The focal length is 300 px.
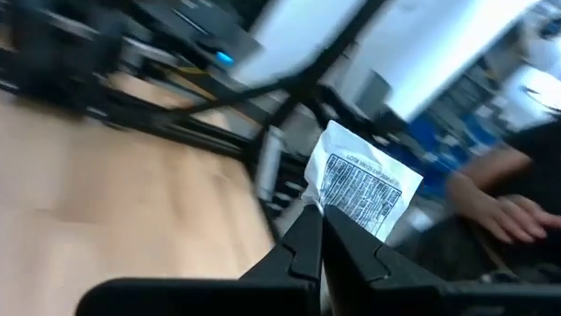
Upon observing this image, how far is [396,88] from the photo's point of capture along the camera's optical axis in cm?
336.9

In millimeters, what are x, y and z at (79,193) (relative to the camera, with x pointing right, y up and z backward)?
(-247, -43, -368)

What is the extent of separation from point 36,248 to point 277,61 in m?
2.952

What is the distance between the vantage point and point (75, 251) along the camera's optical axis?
0.318 metres

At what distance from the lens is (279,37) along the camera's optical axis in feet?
9.625

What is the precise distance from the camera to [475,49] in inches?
122.51

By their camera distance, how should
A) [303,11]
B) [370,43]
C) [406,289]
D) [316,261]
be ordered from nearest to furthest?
[406,289], [316,261], [303,11], [370,43]

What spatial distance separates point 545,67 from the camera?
3.068 metres

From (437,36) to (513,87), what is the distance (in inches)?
41.21

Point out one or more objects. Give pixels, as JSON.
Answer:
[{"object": "white sachet", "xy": [362, 190]}]

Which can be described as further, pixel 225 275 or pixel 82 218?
pixel 225 275

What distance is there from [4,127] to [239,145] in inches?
14.94

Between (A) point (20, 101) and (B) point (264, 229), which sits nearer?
(A) point (20, 101)

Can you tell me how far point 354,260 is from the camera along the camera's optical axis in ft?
0.206

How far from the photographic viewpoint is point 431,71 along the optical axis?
3260 mm

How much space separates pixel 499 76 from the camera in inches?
125.30

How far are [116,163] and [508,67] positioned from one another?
3.941m

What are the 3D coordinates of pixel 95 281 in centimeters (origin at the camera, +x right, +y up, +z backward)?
(-19.2, -12.8, -30.8)
